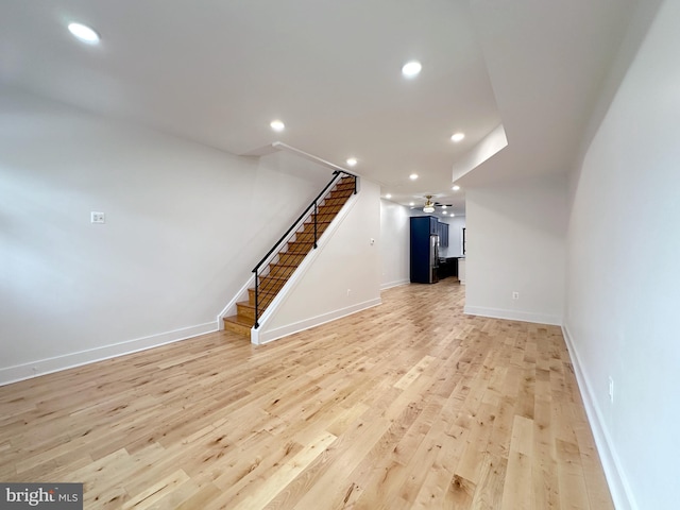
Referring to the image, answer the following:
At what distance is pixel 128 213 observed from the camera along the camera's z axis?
3.24 meters

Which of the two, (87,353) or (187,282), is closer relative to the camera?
(87,353)

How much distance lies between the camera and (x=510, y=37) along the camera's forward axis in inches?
60.5

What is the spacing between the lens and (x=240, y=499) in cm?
137

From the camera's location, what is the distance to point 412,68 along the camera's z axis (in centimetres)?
218

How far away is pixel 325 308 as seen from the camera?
4.70 metres

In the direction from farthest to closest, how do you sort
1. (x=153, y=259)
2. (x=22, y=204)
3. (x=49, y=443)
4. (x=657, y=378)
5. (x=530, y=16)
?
(x=153, y=259) > (x=22, y=204) > (x=49, y=443) > (x=530, y=16) > (x=657, y=378)

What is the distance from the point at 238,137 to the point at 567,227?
4.79m

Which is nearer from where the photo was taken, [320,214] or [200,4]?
[200,4]

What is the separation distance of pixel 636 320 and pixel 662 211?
1.76ft

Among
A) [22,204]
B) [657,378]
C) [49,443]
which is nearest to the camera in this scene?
[657,378]

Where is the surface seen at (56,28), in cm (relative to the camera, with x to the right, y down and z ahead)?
(-187, -150, 182)

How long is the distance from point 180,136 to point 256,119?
1.27 meters

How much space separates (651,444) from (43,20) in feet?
12.7

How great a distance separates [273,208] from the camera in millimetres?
4828

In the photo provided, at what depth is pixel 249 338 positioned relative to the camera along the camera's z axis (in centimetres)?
378

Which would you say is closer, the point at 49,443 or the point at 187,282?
the point at 49,443

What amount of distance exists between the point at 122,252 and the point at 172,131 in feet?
5.21

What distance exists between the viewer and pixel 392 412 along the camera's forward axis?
82.7 inches

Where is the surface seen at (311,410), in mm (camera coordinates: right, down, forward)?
(-218, 1203, 2131)

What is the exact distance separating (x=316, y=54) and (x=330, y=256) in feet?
10.2

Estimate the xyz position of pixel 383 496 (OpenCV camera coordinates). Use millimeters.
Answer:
(216, 1211, 1382)

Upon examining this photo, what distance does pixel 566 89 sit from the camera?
203 centimetres
